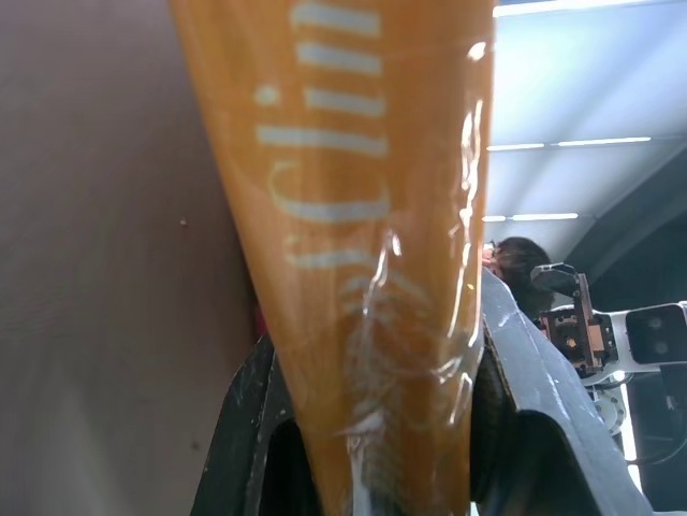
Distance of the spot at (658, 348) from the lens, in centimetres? 32.0 cm
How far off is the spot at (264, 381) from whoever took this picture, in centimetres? 6.8 cm
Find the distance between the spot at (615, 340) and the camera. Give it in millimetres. 326 mm
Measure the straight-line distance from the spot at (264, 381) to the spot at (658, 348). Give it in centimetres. 36.2 cm
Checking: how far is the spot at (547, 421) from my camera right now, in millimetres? 56 mm
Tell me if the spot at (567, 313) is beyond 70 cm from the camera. No
